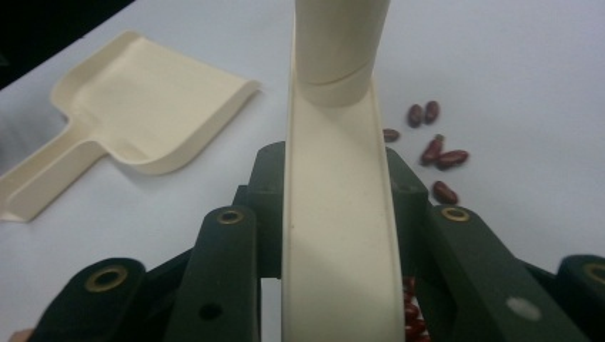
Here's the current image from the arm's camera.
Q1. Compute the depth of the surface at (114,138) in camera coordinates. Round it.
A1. 0.24m

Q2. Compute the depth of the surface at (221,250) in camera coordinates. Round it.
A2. 0.06m

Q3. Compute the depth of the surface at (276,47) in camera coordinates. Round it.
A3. 0.26m

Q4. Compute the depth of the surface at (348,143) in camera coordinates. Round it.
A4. 0.09m

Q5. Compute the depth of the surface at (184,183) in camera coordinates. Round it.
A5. 0.20m

